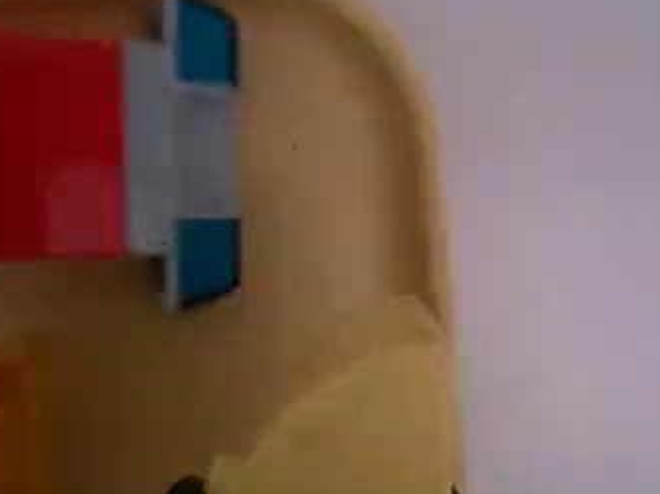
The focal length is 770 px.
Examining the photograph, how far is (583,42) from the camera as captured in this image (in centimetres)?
13.7

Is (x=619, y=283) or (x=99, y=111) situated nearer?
(x=99, y=111)

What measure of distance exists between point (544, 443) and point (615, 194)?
4.7cm

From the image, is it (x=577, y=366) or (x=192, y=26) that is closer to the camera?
(x=192, y=26)

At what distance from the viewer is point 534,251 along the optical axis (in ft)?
0.455

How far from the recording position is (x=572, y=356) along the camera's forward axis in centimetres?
14.0

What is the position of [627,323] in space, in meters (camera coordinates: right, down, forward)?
(0.053, 0.014, 0.140)

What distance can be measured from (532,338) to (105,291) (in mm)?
76

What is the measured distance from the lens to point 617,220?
5.47 inches

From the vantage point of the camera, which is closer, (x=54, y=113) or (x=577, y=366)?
(x=54, y=113)

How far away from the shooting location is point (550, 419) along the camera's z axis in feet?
0.461

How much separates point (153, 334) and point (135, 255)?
0.046 ft

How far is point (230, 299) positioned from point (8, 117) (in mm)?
47

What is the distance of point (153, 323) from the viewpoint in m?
0.133

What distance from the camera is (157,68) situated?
0.375ft

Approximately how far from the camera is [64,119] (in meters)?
0.109

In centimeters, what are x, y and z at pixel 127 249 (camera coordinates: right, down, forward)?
(-3.0, 0.0, 11.4)

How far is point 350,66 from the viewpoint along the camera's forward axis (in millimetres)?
130

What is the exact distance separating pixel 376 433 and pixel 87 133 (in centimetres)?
6.3

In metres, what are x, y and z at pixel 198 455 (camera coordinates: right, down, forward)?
(-0.023, 0.036, 0.135)

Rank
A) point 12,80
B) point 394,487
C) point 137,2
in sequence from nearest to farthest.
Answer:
point 394,487 → point 12,80 → point 137,2

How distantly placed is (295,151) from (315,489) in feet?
0.229

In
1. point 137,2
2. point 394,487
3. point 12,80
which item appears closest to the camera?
point 394,487
